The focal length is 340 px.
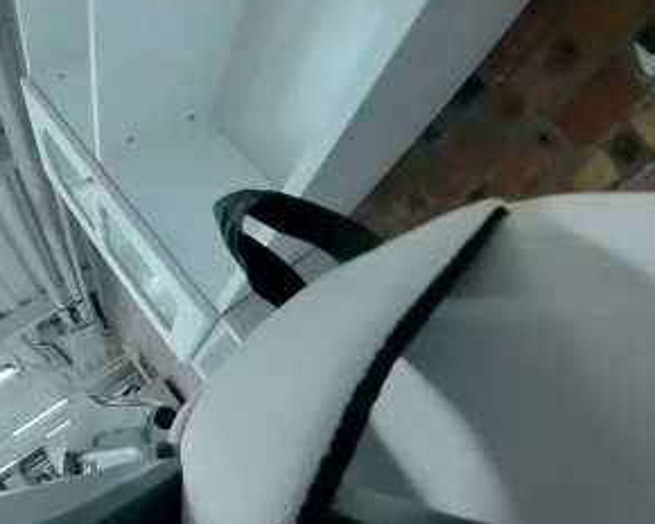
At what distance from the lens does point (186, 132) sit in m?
0.565

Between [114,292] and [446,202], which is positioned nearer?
[446,202]

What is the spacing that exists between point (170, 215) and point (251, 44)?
0.294 metres

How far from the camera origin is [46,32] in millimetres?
442

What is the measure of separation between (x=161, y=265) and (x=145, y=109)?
0.247 metres

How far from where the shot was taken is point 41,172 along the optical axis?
50.86 inches

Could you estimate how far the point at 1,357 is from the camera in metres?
2.341

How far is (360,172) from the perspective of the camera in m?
0.345

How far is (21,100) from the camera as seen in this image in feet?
3.152

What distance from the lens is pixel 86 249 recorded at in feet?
7.181

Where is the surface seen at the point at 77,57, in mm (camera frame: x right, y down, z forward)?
(-480, -454, 537)

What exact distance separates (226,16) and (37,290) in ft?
11.039

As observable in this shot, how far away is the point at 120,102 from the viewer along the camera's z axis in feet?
1.322

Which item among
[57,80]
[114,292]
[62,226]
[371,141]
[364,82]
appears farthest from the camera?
[114,292]

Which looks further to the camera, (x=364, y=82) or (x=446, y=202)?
(x=446, y=202)

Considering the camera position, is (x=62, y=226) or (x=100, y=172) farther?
(x=62, y=226)

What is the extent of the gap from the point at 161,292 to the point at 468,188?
520 mm

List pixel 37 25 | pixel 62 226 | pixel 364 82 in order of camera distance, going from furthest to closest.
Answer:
1. pixel 62 226
2. pixel 37 25
3. pixel 364 82

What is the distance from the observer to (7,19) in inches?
28.20

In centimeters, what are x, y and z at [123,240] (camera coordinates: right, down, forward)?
(-37.7, -4.8, 56.4)

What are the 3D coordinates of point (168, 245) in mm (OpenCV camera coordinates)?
(-222, -28, 449)

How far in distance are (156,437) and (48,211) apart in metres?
1.955

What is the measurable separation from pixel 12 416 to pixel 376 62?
197.45 inches
